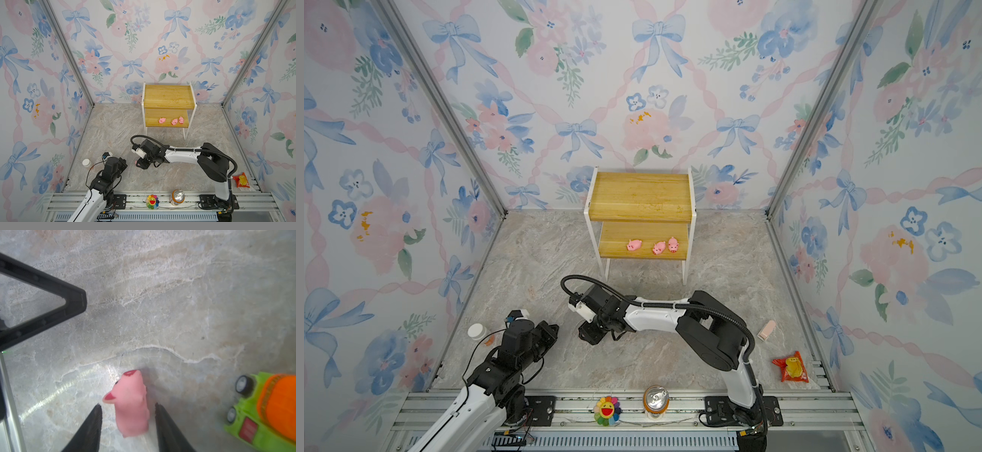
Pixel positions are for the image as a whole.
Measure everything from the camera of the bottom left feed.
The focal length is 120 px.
Check: the small pink pig at pixel [131, 403] nearer than 40 millimetres to camera? Write 1 for yes and 0 for no.
Answer: 0
Calculate the distance from the small pink pig at pixel [131, 403] to pixel [123, 296].
Answer: approximately 96 millimetres
Which object has the greater depth, pixel [221, 389] or pixel [123, 296]?
Answer: pixel [123, 296]
